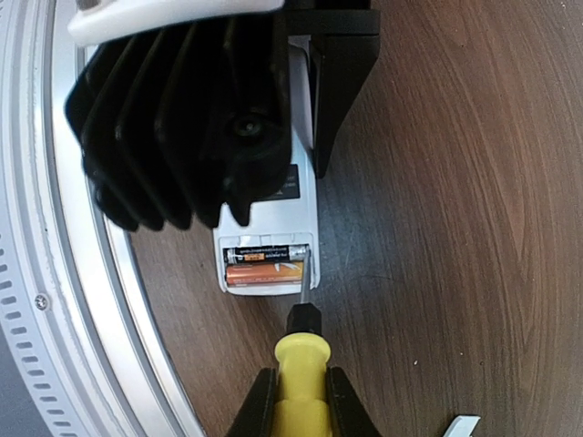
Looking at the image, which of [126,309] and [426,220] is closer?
[126,309]

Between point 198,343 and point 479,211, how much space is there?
210 millimetres

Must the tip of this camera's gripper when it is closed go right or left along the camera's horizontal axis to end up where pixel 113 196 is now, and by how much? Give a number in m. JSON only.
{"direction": "left", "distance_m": 0.027}

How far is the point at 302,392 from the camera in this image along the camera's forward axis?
0.074 metres

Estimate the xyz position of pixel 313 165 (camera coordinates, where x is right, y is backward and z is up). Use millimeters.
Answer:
(9, -149, 25)

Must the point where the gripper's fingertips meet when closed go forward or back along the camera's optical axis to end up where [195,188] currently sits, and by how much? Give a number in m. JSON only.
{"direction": "back", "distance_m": 0.055}

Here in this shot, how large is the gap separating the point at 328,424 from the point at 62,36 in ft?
0.879

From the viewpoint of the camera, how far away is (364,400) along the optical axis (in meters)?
0.184

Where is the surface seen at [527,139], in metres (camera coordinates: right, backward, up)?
(0.200, -0.209, 0.067)

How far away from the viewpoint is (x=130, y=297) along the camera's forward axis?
0.163m

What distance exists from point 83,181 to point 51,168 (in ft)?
0.093

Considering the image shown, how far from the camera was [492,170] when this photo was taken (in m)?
0.201

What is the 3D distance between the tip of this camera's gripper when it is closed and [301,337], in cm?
1.6

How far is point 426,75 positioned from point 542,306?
0.745 feet

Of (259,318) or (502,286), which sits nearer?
(259,318)

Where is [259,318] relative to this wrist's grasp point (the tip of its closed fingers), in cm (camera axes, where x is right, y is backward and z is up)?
(-2.3, -8.2, -0.5)

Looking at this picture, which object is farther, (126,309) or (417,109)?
(417,109)

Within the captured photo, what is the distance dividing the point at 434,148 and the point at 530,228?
0.388 ft

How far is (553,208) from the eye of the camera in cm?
21.4

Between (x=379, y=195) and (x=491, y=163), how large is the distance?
0.336 feet

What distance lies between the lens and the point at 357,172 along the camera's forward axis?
0.184 metres

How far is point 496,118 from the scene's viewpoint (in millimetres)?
203

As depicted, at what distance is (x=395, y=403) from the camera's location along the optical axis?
0.617ft

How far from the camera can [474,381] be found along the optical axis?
0.654ft

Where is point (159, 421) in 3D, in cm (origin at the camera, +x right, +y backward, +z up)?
(-9.1, -16.2, -13.7)
